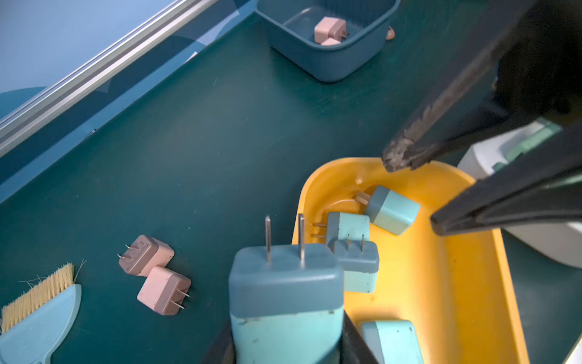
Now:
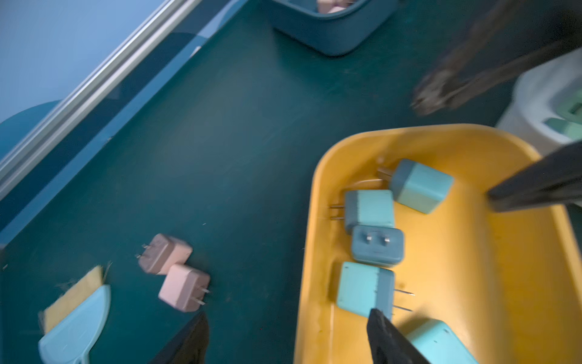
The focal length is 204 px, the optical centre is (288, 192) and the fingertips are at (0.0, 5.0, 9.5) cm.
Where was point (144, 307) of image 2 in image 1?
[120, 309]
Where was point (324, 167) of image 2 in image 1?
[310, 186]
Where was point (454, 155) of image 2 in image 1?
[422, 187]
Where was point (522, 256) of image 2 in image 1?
[471, 277]
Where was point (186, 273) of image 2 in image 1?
[168, 276]
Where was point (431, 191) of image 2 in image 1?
[401, 215]
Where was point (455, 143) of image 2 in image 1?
[423, 176]
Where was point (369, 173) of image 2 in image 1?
[348, 195]
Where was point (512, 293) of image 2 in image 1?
[462, 309]
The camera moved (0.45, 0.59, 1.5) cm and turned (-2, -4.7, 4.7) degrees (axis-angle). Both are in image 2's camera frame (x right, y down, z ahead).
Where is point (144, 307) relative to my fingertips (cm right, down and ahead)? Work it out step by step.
In image 1: (120, 309)
Lens distortion: small, but non-square pixels can throw off triangulation
Estimated depth ≈ 26.4 cm
Right of the camera ≈ -18.7 cm
Down from the camera ≈ 13.9 cm
Offset = (right, down, depth) - fingertips = (-18.7, 13.9, 26.4) - (0.0, 5.0, 9.5) = (-18.7, 8.9, 16.9) cm
Between the fingers? no
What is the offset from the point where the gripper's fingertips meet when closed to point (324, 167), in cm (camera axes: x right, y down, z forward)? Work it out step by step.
In image 1: (310, 186)
Lens distortion: small
Corrected for the turn = (310, 186) rotated by (2, 4.7, -4.7) degrees = (326, 176)
Shift in y = 176 - 167 = 9 px, too small to triangulate
Estimated depth ≈ 18.4 cm
Right of the camera ≈ 3.3 cm
Down from the camera ≈ -2.1 cm
Offset = (right, down, depth) - fingertips = (3.3, -2.1, 18.4) - (0.0, 5.0, 9.5) = (3.3, -7.1, 8.9) cm
Between the fingers? no
